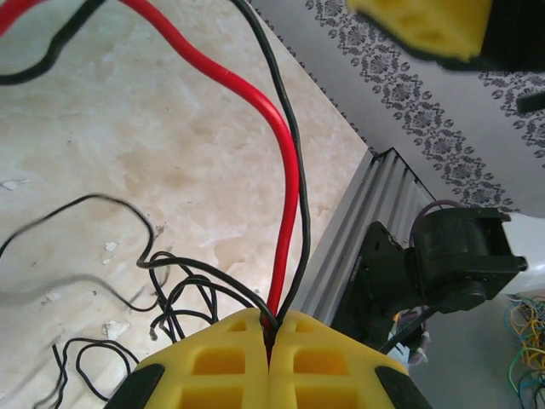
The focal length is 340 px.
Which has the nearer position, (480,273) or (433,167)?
(480,273)

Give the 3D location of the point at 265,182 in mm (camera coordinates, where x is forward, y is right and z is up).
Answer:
(365, -2, 27)

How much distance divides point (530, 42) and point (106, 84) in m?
0.296

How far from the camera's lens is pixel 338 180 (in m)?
0.458

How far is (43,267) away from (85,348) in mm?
56

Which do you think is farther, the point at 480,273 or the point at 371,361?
the point at 480,273

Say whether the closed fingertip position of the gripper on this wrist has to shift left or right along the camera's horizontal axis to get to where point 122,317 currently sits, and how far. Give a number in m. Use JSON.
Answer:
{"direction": "left", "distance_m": 0.097}

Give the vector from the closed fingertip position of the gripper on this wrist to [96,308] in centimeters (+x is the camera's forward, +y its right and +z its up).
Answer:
(12.2, -11.1, -3.1)

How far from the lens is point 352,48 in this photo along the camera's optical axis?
555 mm

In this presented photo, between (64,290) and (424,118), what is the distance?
1.863 feet

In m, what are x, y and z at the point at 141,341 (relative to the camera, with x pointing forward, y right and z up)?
(0.223, -0.084, -0.090)

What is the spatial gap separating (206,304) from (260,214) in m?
0.112

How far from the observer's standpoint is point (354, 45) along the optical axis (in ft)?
1.803

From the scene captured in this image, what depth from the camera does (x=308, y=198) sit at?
0.401m

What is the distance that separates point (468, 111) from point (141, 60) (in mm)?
489

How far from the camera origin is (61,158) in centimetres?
24.1

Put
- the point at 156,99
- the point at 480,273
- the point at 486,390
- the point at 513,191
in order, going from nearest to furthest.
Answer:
the point at 480,273, the point at 156,99, the point at 486,390, the point at 513,191

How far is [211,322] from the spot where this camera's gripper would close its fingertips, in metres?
0.179

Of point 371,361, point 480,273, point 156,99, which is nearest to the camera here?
point 371,361

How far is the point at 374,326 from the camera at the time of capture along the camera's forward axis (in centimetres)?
36.2

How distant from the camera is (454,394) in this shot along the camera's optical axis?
417 millimetres

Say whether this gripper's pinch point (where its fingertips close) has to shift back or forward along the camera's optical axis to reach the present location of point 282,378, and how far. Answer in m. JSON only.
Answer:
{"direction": "back", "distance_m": 0.034}

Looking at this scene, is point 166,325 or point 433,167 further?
point 433,167

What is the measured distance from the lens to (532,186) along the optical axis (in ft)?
1.793

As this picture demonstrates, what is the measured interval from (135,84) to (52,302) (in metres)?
0.204

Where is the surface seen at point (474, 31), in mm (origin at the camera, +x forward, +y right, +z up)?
(103, 64, 55)

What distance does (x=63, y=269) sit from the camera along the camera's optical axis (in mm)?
213
